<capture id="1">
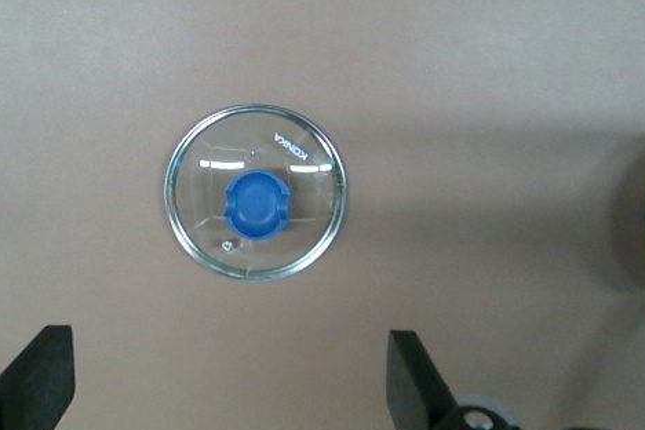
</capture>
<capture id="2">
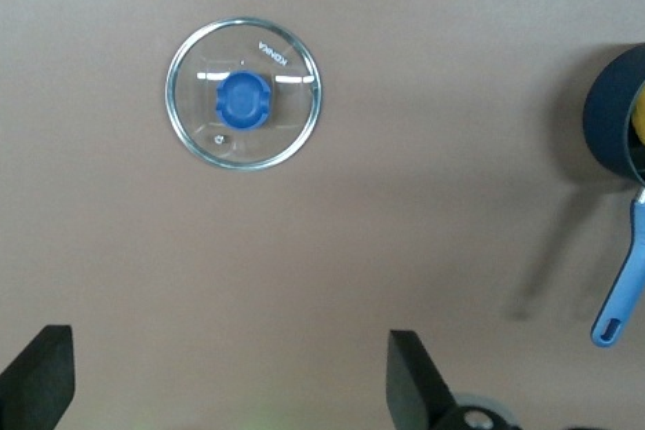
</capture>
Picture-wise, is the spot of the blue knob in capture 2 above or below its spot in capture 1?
above
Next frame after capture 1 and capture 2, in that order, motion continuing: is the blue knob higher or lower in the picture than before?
higher
